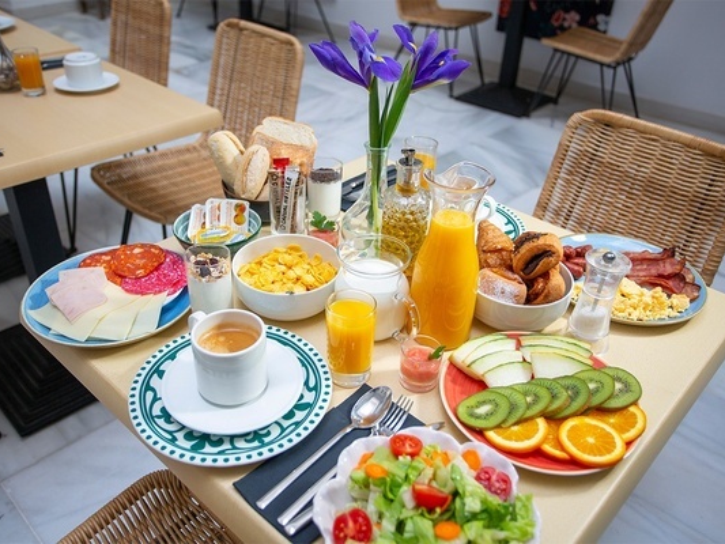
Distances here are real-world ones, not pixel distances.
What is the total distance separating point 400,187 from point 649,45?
3808 mm

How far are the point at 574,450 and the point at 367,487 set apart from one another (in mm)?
304

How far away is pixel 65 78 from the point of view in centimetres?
203

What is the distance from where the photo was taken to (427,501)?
0.72 meters

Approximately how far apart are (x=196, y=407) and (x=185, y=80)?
4.30 metres

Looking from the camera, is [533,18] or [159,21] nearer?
[159,21]

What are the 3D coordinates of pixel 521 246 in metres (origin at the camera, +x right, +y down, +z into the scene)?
(0.29, -0.05, 1.16)

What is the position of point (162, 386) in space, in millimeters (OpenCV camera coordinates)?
(-300, 173, 949)

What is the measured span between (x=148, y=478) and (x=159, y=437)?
366mm

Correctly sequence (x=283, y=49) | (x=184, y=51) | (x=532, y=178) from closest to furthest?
1. (x=283, y=49)
2. (x=532, y=178)
3. (x=184, y=51)

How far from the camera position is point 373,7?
5.46m

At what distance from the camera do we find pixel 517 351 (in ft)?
3.41

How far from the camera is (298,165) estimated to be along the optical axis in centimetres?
129

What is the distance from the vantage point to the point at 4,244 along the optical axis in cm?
265

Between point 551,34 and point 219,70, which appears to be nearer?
point 219,70

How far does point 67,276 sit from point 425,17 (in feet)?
12.7

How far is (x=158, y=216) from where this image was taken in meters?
2.05

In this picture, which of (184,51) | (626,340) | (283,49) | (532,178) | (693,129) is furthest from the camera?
(184,51)

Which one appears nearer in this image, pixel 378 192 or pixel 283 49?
pixel 378 192

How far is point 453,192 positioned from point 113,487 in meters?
1.34

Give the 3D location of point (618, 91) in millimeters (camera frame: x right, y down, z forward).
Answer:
(1780, -1255, 4463)

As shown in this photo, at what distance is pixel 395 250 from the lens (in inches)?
45.5

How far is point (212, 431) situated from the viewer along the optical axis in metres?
0.87
